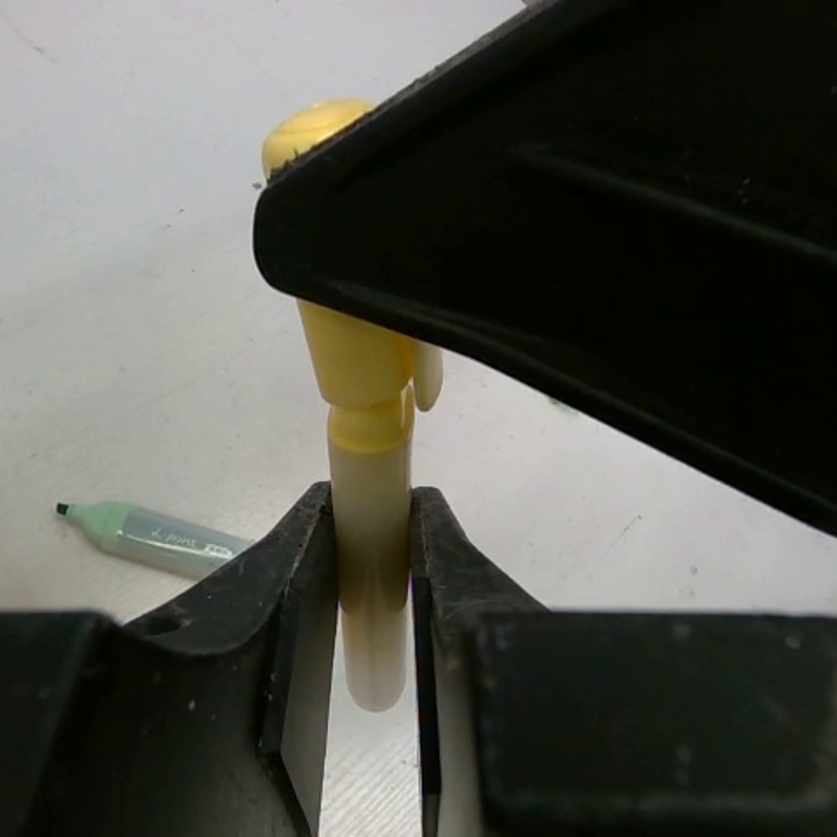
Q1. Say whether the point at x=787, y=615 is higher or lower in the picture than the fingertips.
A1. Lower.

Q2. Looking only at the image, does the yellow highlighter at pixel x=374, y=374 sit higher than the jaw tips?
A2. Yep.

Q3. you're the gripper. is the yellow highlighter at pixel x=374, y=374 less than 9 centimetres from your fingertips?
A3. Yep.

